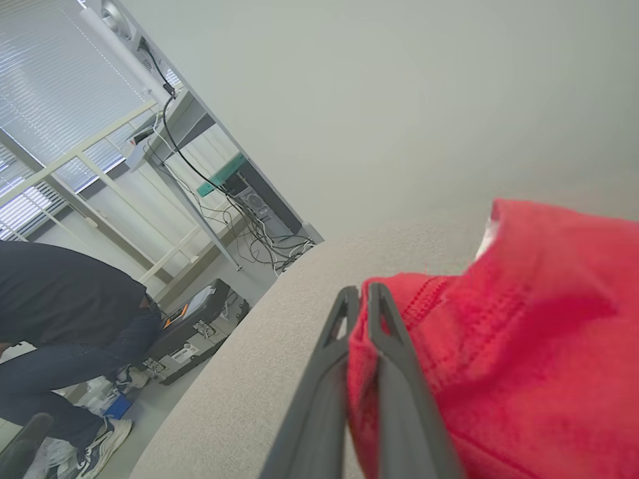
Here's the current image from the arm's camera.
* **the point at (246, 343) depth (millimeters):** 475
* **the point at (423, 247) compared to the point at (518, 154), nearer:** point at (423, 247)
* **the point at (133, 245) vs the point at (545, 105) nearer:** point at (545, 105)
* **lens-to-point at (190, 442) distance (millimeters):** 373
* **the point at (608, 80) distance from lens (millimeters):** 406
